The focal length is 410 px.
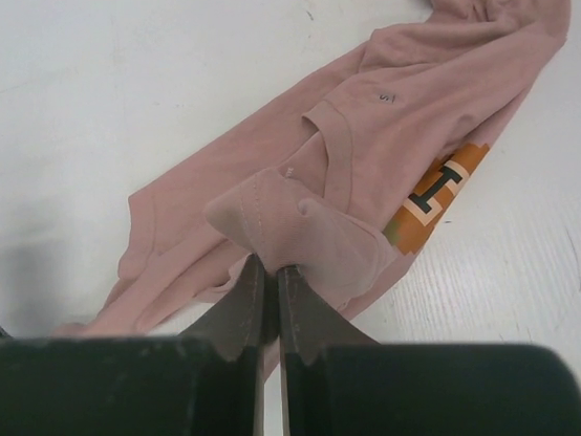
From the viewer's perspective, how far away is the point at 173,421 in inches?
1.17

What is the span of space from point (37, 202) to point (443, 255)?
409 millimetres

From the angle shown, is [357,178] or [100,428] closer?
[100,428]

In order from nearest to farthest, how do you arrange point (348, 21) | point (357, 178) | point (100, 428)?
point (100, 428)
point (357, 178)
point (348, 21)

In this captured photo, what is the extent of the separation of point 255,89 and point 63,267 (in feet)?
0.86

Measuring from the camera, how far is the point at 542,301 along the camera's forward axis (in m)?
0.32

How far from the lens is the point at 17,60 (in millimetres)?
473

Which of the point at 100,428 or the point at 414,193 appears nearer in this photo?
the point at 100,428

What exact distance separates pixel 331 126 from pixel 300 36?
5.11 inches

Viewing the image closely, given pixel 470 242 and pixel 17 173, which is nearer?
pixel 470 242

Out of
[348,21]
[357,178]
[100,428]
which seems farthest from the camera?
[348,21]

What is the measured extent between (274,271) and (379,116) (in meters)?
0.24

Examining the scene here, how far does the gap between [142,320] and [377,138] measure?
25.0 centimetres

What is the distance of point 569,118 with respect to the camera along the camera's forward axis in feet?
1.13

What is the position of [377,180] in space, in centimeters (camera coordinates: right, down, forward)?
(6.8, -2.9, 32.7)

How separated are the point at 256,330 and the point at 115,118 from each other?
40.9 centimetres

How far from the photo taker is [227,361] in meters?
0.04

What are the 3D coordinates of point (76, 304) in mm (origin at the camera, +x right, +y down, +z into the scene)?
(-211, 85, 393)

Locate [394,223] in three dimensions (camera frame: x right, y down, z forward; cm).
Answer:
(8.3, 0.5, 33.1)

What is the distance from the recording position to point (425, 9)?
38.4cm

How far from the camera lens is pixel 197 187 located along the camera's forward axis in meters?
0.39

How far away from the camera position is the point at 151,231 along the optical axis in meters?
0.39

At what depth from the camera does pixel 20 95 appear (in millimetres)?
460
